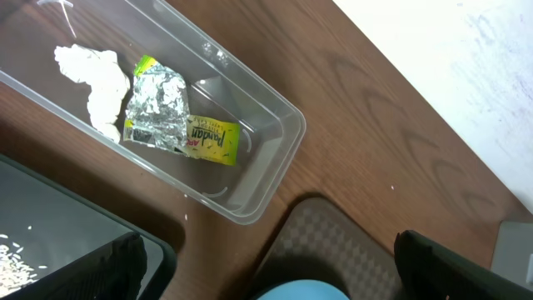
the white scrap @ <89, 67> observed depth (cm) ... 26.7
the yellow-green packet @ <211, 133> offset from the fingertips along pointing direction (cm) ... 23.6
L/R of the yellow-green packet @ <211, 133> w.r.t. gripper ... left
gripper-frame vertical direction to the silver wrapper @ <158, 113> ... down
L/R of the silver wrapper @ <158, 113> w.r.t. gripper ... left
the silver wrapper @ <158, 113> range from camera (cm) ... 29.3
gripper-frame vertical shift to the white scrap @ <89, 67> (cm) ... up 3.0
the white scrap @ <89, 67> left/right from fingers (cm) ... left 17.8
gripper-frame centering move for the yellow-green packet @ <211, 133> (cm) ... left 6.9, down 5.5
